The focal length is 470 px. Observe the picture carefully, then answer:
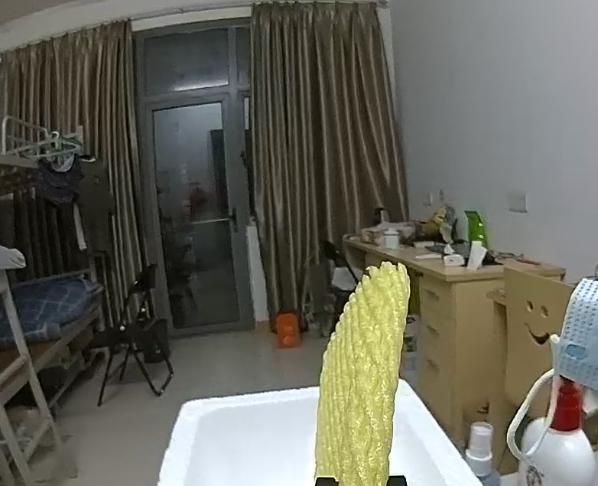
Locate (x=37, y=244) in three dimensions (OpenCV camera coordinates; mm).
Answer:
(-2133, -118, 3452)

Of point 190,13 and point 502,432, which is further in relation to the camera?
point 190,13

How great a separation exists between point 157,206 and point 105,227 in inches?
20.83

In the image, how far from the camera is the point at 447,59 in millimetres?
2826

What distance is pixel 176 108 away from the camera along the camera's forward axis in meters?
3.774

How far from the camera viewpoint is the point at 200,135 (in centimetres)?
381.0

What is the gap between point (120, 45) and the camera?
136.33 inches

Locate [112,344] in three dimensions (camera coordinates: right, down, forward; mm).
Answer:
(-1225, 594, 2849)

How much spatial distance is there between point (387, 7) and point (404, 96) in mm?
939

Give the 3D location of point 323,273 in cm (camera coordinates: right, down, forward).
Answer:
(17.6, 21.8, 334.6)

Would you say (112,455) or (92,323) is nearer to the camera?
(112,455)

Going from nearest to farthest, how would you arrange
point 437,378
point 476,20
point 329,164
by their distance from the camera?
point 437,378
point 476,20
point 329,164

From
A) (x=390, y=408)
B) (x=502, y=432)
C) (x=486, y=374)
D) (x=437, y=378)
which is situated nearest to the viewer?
(x=390, y=408)

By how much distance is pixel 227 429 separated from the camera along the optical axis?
1.059 feet

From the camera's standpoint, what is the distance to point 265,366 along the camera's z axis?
3000 millimetres

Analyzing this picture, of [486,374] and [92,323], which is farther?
[92,323]

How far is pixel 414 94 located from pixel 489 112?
1.152 m

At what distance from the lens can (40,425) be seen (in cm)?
179.4

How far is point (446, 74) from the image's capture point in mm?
2873

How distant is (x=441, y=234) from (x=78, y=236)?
2.421 metres

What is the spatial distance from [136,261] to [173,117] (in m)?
1.216

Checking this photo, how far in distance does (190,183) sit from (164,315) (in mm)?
1106

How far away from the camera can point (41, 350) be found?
2.348m
